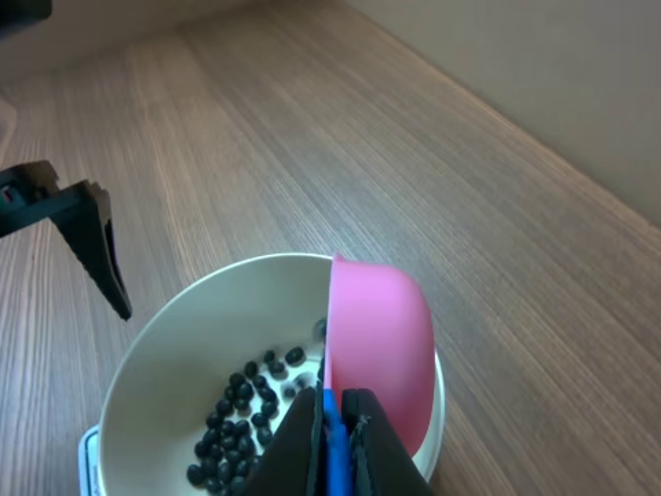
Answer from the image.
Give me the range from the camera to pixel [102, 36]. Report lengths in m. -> 0.750 m.
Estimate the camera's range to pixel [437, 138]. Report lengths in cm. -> 47.8 cm.
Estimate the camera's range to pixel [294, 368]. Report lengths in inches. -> 11.6 in.
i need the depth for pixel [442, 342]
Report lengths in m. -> 0.327 m.
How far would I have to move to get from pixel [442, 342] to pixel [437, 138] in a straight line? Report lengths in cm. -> 24.3 cm.
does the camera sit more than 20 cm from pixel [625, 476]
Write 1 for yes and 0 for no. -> 1
